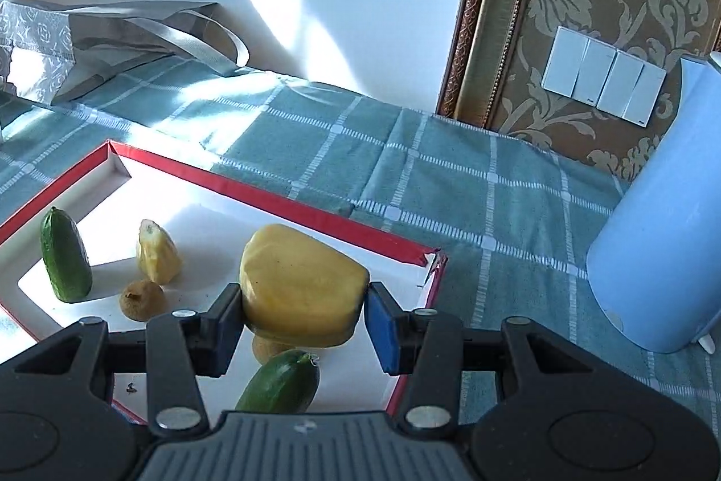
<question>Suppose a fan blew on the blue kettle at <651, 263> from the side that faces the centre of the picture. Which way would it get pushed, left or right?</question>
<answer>Right</answer>
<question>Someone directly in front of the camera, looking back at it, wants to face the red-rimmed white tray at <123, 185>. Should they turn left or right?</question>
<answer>Right</answer>
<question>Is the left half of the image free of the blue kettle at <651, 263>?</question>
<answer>Yes</answer>
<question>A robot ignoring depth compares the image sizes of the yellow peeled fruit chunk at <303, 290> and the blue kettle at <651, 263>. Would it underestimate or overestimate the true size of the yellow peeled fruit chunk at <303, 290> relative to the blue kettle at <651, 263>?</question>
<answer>Overestimate</answer>
